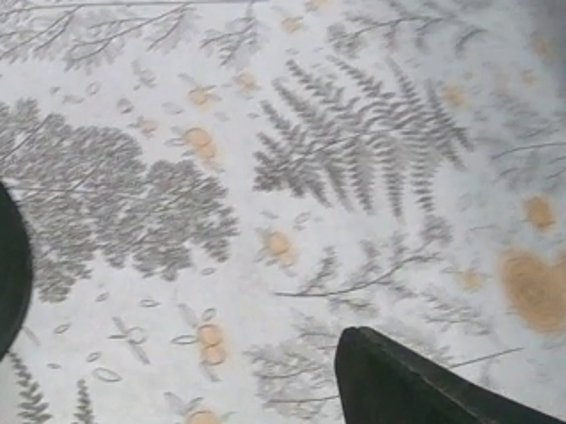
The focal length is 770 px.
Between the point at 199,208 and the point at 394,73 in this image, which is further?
the point at 394,73

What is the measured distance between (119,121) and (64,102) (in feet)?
0.08

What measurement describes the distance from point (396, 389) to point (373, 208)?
10.53 inches

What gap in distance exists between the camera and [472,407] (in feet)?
0.35

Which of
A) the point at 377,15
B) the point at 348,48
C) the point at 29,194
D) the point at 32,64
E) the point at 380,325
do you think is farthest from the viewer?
the point at 377,15

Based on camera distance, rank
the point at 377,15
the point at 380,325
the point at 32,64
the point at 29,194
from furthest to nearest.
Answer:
the point at 377,15, the point at 380,325, the point at 32,64, the point at 29,194

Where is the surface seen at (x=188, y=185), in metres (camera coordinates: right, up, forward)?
(-0.042, 0.012, 0.333)

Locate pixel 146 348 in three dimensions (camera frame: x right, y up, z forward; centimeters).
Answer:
(-5.2, -5.2, 28.4)

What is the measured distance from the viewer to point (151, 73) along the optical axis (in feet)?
1.16

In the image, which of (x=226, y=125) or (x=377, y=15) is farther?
(x=377, y=15)

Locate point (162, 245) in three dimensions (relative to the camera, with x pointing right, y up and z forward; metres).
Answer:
(-0.050, -0.014, 0.310)

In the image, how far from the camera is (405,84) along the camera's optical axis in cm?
45.1

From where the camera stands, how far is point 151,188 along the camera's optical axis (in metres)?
0.32

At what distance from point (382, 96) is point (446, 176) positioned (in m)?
0.06

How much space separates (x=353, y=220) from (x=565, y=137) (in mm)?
197

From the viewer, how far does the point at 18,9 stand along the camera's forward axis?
329 mm

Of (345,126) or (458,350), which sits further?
(345,126)

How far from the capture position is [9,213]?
26.3cm

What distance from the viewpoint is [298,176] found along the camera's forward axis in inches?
14.63

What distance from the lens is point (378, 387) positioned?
13.2cm

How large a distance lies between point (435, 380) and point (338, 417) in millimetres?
209

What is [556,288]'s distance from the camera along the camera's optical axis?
43.3 centimetres

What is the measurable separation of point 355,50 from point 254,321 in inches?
7.55
